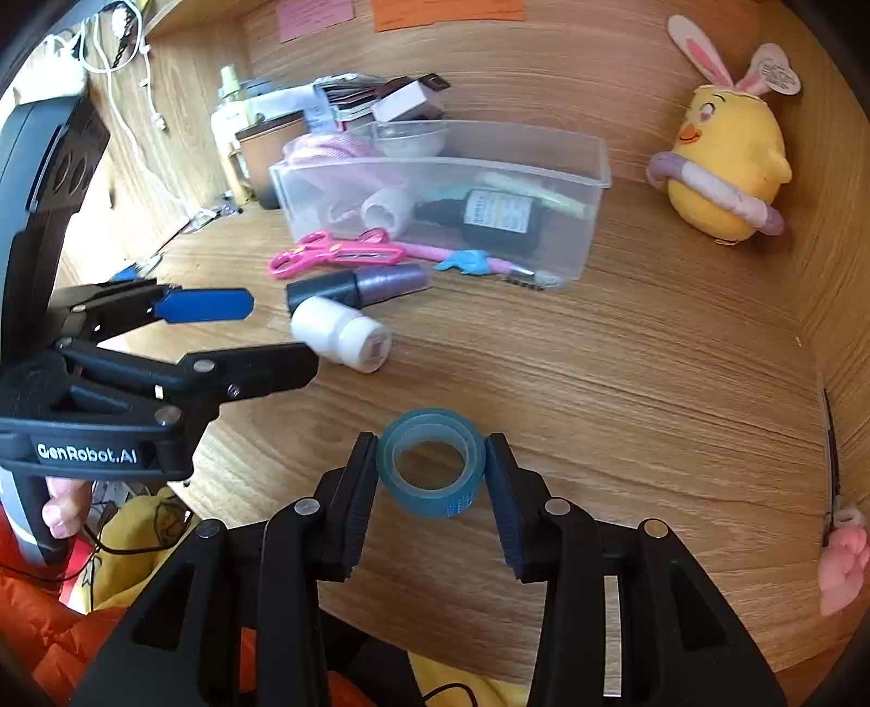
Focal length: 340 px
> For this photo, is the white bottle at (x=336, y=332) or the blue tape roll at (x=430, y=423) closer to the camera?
Looks like the blue tape roll.
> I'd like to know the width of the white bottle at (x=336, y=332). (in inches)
Maybe 1.1 inches.
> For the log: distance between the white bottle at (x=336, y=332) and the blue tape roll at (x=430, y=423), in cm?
Looks like 6.7 centimetres.
